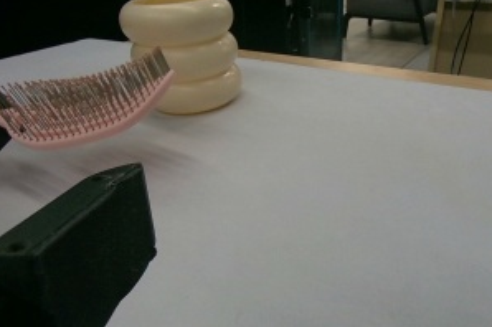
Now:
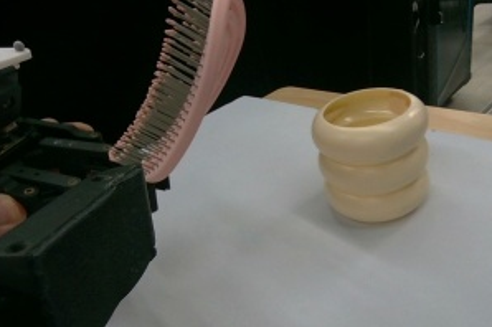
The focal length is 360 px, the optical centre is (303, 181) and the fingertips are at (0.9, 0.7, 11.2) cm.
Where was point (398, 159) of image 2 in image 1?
[205, 43]
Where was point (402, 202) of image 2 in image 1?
[215, 92]
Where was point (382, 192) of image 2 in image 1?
[194, 78]
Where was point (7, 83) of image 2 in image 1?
out of view
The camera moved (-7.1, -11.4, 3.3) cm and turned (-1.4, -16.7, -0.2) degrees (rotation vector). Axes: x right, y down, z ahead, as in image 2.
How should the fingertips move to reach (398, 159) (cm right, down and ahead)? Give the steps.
Same point in image 1: (205, 43)
Lens distortion: small
Without the rotation = (205, 43) rotated by (1.4, 16.7, 0.2) degrees = (312, 38)
Disparity in y = 38 − 159 = -121 px
Pixels from centre = 38 − 181 = -143 px
Depth = (focal length × move down − pixels from centre × move ahead) ÷ disparity = (360 × (-11.4) − (-143) × 3.3) ÷ (-121) = (-4104 − (-471.9)) ÷ (-121) = -3632.1 ÷ (-121) = 30.0 cm
Right of the camera = (x − centre x) × depth ÷ focal length = (398 − 303) × 30.0 ÷ 360 = 7.9 cm
Down from the camera = (y − centre y) × depth ÷ focal length = (159 − 181) × 30.0 ÷ 360 = -1.8 cm
Offset = (right, down, depth) − fingertips = (7.9, -1.8, 30.0) − (0.9, 0.7, 11.2) = (7.0, -2.5, 18.8) cm
Between the fingers? no
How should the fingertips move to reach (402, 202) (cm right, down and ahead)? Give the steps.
Same point in image 1: (215, 92)
Lens distortion: small
Without the rotation = (215, 92) rotated by (1.4, 16.7, 0.2) degrees = (322, 85)
Disparity in y = 85 − 202 = -117 px
Pixels from centre = 85 − 181 = -96 px
Depth = (focal length × move down − pixels from centre × move ahead) ÷ disparity = (360 × (-11.4) − (-96) × 3.3) ÷ (-117) = (-4104 − (-316.8)) ÷ (-117) = -3787.2 ÷ (-117) = 32.4 cm
Right of the camera = (x − centre x) × depth ÷ focal length = (402 − 303) × 32.4 ÷ 360 = 8.9 cm
Down from the camera = (y − centre y) × depth ÷ focal length = (202 − 181) × 32.4 ÷ 360 = 1.9 cm
Offset = (right, down, depth) − fingertips = (8.9, 1.9, 32.4) − (0.9, 0.7, 11.2) = (8.0, 1.2, 21.2) cm
Between the fingers? no
